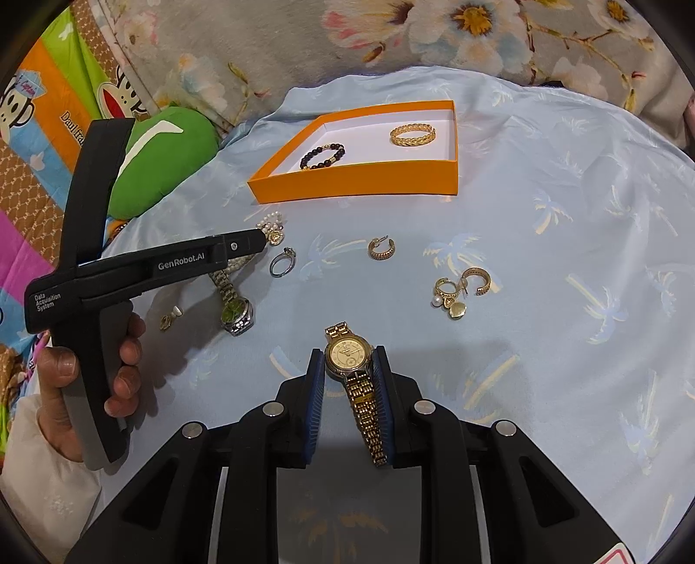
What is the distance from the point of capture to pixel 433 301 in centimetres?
14.2

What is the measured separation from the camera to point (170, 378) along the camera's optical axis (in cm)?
15.4

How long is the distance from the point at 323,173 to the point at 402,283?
0.420 feet

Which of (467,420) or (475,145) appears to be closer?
(467,420)

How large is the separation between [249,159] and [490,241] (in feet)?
1.280

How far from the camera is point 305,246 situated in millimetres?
201

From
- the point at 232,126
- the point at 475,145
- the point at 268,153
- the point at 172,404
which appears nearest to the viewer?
the point at 172,404

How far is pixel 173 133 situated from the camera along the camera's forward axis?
17.65 inches

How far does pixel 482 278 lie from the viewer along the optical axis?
141 mm

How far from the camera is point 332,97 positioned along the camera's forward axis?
38.6cm

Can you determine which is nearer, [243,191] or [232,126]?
[243,191]

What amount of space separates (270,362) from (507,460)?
0.126 metres

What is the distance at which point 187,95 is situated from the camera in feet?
1.454

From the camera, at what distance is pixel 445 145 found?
0.252 m

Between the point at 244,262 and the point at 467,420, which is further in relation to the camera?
the point at 244,262

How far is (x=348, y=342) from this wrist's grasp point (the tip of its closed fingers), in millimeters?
12

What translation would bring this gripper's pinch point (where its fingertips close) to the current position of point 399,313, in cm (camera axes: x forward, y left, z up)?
(1.4, -2.6, 2.5)

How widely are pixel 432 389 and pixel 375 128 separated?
13.85 inches

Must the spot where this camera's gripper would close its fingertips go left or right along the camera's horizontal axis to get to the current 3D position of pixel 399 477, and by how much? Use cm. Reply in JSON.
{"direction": "right", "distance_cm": 2.0}

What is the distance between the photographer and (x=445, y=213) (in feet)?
0.608

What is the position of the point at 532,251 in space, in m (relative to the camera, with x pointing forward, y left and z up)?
(0.142, -0.117, 0.026)

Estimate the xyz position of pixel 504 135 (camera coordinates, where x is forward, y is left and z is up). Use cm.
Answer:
(22.9, -17.6, 17.7)

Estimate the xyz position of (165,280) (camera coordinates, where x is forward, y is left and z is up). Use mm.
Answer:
(107, 88, 6)

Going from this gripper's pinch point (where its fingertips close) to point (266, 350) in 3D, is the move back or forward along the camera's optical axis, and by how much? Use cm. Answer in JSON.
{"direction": "forward", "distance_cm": 2.1}

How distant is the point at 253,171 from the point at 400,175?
24.5 cm

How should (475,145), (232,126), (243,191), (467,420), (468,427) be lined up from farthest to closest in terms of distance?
(232,126)
(243,191)
(475,145)
(467,420)
(468,427)

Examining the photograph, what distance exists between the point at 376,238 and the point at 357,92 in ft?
1.164
